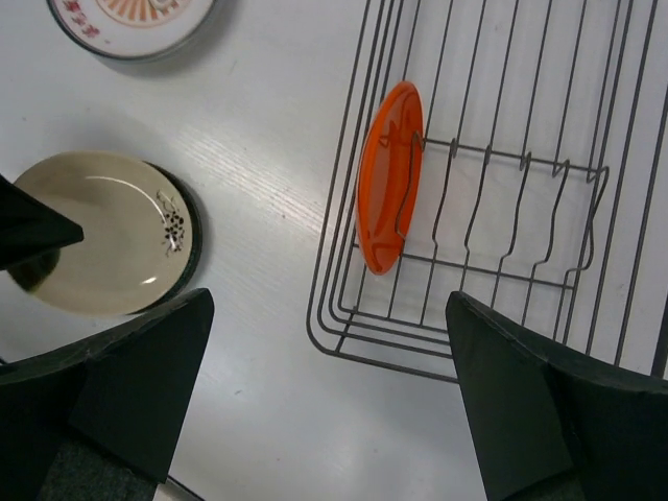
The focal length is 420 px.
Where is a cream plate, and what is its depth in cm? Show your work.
Pixel: (130, 258)
Opposite edges: (96, 152), (120, 313)
Size in pixels = sqrt((120 - 96)^2 + (313 - 152)^2) = 163 px
Actual size: about 15.4 cm
Depth = focal length * actual size / size in pixels = 420 * 15.4 / 163 = 39.7 cm
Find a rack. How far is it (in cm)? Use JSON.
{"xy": [541, 101], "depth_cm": 38.3}
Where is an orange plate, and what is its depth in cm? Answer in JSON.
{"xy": [388, 182], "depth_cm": 32.3}
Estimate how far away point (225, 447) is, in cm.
40.5
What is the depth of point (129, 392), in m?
0.095
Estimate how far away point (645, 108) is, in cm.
38.0
